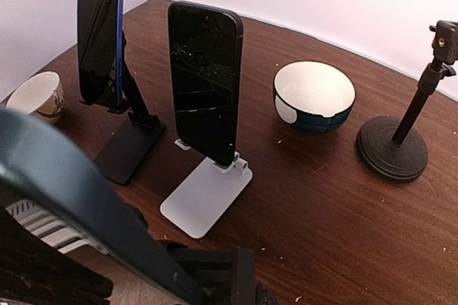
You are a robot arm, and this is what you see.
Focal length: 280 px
To carry something from the black phone at pixel x=205, y=81 over to the blue phone at pixel x=100, y=43, which direction in the camera image does the arm travel, right or left?
A: left
B: right
A
If a pan meant to centre the blue phone at pixel x=100, y=43 went the wrong way, which edge of the view would the blue phone at pixel x=100, y=43 drift toward, right or left?
A: left
B: right
A
